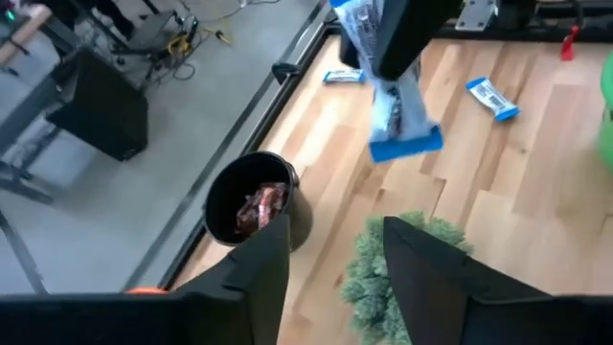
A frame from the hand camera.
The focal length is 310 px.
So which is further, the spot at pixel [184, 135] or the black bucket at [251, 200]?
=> Of the two, the spot at pixel [184, 135] and the black bucket at [251, 200], the farther is the spot at pixel [184, 135].
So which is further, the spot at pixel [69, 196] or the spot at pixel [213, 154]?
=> Of the two, the spot at pixel [69, 196] and the spot at pixel [213, 154], the farther is the spot at pixel [69, 196].
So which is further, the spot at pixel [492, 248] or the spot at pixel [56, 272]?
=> Of the two, the spot at pixel [492, 248] and the spot at pixel [56, 272], the farther is the spot at pixel [56, 272].
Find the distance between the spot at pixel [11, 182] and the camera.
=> Along the camera's viewing axis, the spot at pixel [11, 182] is 7.6 ft out.
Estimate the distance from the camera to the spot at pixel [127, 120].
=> From the look of it, the spot at pixel [127, 120] is 7.3 ft from the camera.
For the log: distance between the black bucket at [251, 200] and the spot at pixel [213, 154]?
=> In the real scene, the black bucket at [251, 200] and the spot at pixel [213, 154] are separated by 5.2 ft, point to point.
